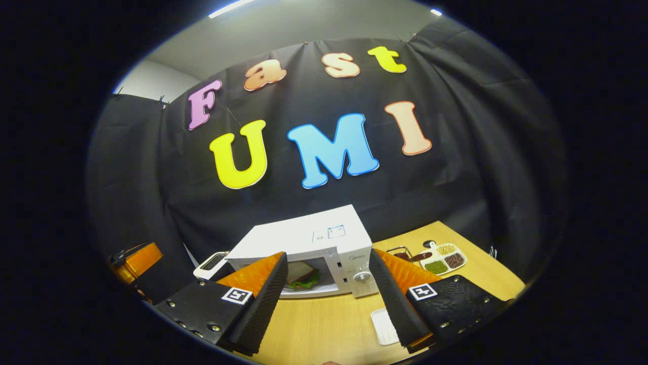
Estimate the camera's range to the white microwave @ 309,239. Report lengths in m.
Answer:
0.408 meters
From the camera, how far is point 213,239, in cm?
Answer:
67.1 centimeters
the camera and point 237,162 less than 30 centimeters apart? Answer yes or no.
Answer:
no
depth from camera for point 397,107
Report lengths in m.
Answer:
0.637 meters
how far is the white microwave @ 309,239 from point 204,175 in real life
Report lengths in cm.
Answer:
64.5 centimeters
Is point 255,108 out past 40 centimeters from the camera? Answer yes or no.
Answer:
yes
